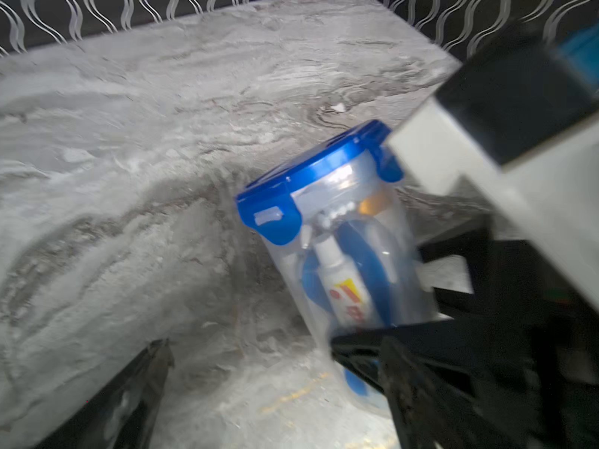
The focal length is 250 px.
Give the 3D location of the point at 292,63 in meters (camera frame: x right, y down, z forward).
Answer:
(-0.014, -0.254, 0.412)

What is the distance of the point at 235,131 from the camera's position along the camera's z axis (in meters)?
0.327

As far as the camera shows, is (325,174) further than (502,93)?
Yes

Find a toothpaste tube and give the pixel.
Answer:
(342, 287)

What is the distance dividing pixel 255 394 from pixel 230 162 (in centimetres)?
23.0

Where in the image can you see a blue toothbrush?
(367, 268)

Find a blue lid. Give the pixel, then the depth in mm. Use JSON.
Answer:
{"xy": [317, 167], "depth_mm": 108}

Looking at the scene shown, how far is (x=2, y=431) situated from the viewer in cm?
16.7

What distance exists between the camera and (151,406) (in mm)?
79

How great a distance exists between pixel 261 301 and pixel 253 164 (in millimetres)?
156

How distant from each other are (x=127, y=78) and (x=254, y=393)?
407 mm

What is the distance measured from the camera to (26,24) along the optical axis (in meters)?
0.324

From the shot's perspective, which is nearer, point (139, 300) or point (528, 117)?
point (528, 117)

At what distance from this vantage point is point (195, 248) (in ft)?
0.823

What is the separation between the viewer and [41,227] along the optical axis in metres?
0.227

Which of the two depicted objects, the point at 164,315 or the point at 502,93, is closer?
the point at 502,93

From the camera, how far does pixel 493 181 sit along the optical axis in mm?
73

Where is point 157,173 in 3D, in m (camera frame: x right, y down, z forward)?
(-0.168, -0.057, 0.278)

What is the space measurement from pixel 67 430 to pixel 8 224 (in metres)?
0.298

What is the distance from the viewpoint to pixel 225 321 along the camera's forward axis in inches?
9.01
